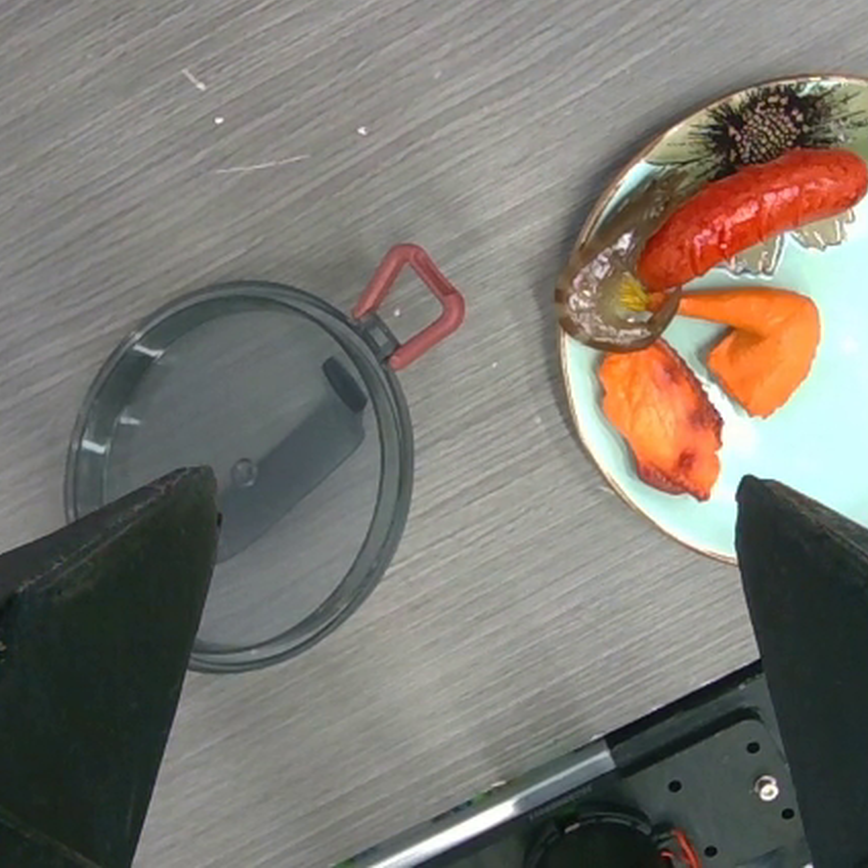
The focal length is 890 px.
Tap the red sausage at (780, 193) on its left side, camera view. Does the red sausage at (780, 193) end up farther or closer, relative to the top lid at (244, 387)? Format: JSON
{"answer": "farther"}
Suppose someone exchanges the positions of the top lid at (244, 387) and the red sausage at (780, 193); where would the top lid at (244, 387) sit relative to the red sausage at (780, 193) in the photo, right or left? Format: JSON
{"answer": "right"}
